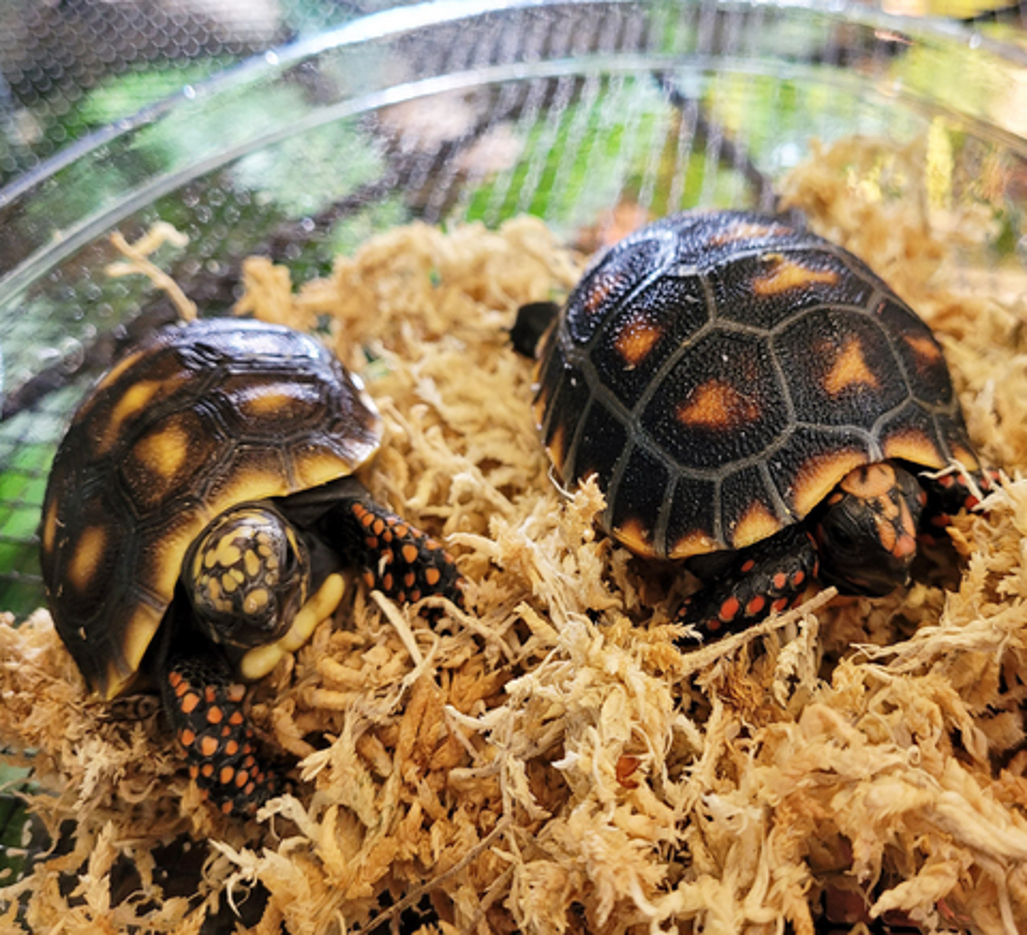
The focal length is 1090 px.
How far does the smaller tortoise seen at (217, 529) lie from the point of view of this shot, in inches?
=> 6.0 in
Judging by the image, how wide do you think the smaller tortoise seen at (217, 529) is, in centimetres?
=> 6.1 cm
